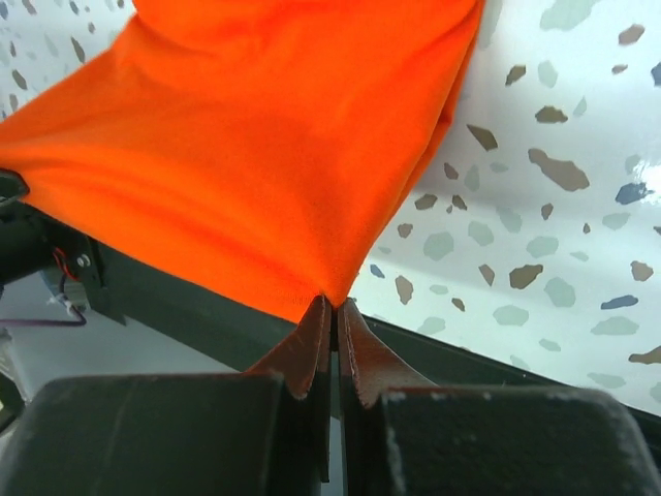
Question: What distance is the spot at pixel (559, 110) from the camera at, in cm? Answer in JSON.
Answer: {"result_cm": 18.4}

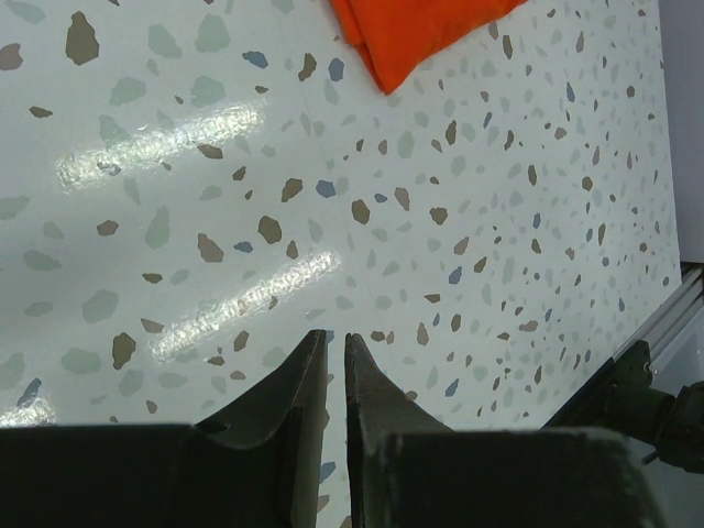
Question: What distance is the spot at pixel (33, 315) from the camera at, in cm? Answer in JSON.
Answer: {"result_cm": 21.5}

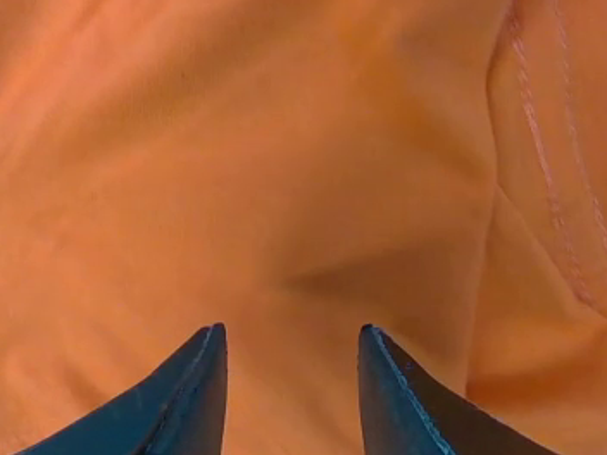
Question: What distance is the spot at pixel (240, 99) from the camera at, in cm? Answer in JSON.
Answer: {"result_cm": 15.6}

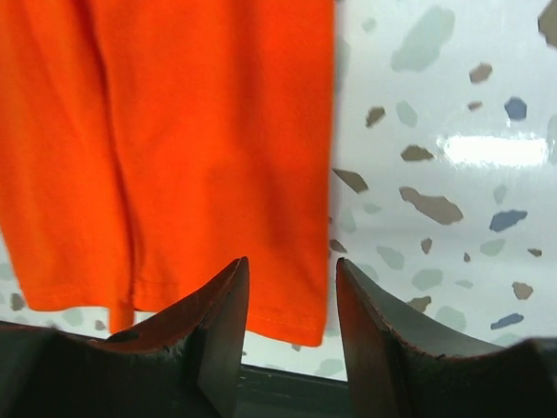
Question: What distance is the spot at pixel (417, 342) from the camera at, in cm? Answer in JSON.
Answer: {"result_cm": 6.8}

